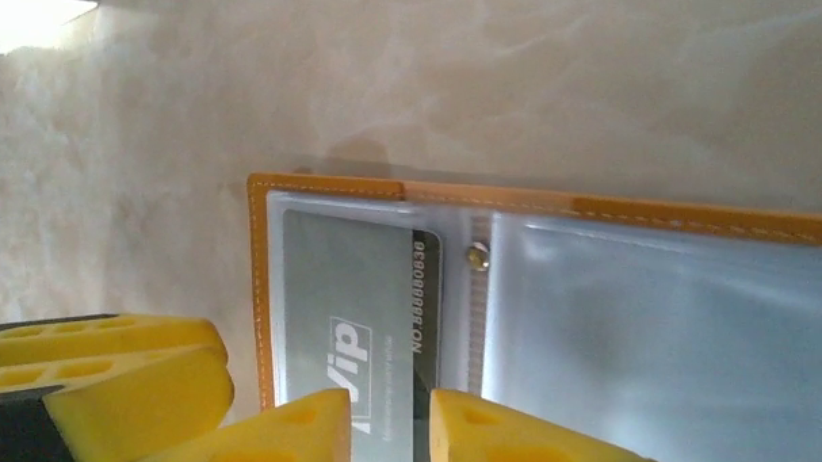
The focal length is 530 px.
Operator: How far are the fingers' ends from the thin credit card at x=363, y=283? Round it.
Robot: 5 centimetres
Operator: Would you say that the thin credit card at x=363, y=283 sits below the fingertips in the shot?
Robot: no
